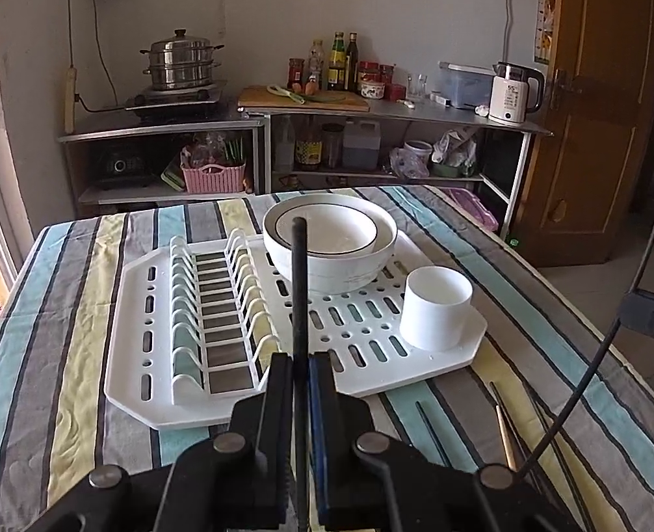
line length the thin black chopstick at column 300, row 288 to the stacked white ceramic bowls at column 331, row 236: 36 centimeters
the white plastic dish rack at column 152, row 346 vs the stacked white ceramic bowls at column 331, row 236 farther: the stacked white ceramic bowls
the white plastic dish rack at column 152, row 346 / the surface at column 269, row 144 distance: 106 centimeters
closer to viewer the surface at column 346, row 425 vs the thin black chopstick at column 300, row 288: the surface at column 346, row 425
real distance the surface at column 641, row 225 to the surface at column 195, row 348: 347 centimeters
